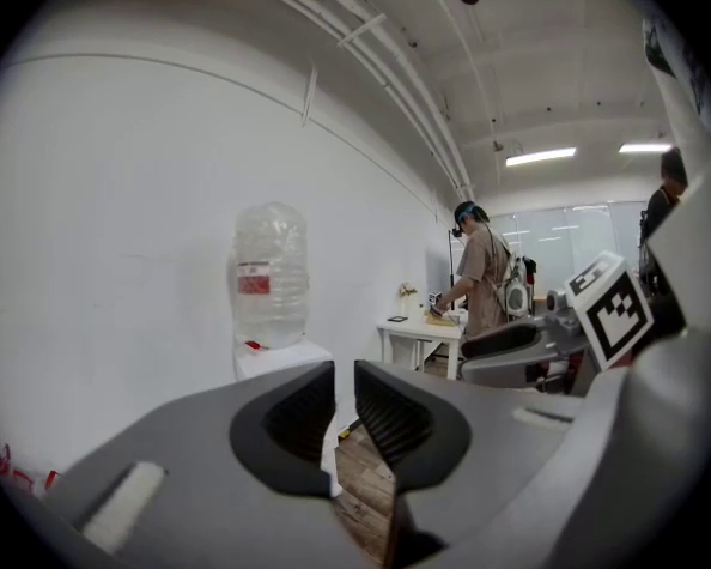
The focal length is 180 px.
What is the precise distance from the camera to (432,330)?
3.742 feet

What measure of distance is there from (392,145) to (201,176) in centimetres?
195.1

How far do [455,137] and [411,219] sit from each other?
188.2 cm

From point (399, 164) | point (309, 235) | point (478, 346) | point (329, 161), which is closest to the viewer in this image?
point (478, 346)

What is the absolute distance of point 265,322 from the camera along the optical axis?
0.51 meters

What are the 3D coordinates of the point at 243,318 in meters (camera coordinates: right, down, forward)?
(-0.350, 0.109, 0.505)

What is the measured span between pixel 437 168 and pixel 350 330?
148.05 inches

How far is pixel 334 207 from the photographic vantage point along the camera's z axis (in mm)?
1041

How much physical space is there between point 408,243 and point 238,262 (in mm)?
1661

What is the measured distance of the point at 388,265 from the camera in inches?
59.08

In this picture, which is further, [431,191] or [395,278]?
[431,191]

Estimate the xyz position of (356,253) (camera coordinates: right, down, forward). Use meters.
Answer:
(0.005, -0.208, 1.188)

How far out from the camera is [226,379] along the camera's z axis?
57.8 cm

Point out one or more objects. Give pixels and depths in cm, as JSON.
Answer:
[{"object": "bottle", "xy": [269, 276], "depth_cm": 50.7}]

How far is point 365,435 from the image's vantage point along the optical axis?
41.75 inches

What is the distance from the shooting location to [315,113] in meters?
0.90

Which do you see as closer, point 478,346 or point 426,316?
point 478,346

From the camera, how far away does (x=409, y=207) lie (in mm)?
1913
